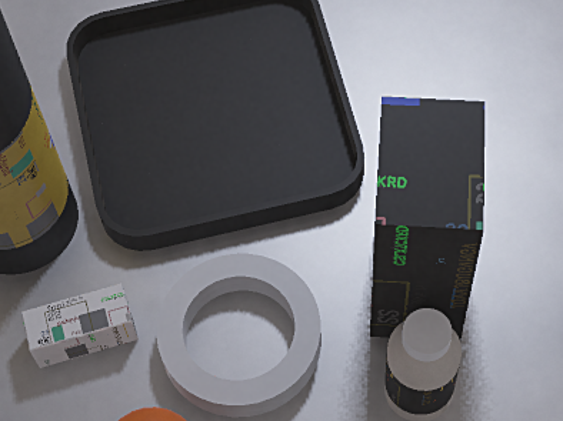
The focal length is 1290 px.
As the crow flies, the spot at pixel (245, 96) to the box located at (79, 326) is 0.23 m.
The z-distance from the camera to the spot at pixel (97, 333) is 0.87 m.
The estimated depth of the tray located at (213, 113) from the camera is 0.98 m.
